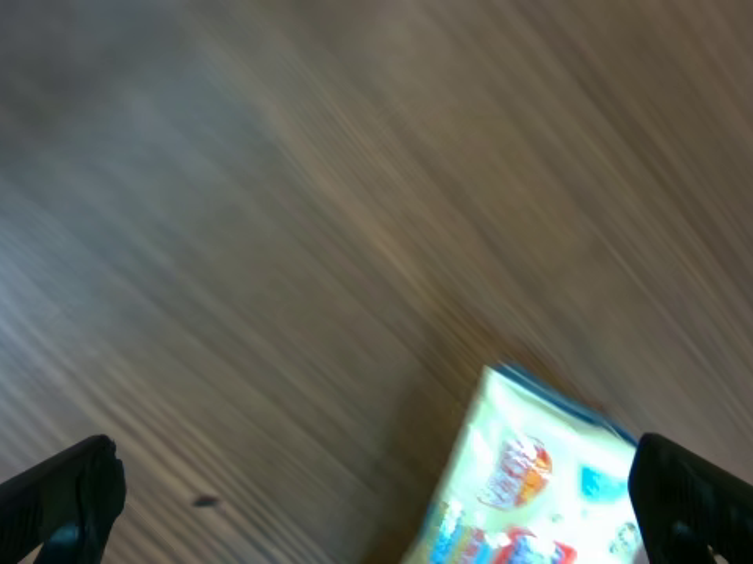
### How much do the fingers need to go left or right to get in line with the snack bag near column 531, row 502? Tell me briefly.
That's 2.9 inches to the right.

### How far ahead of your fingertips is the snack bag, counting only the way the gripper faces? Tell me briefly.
4.0 inches or so.

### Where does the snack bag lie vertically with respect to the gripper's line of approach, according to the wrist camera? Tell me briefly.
Shift 5.2 inches down to line up.

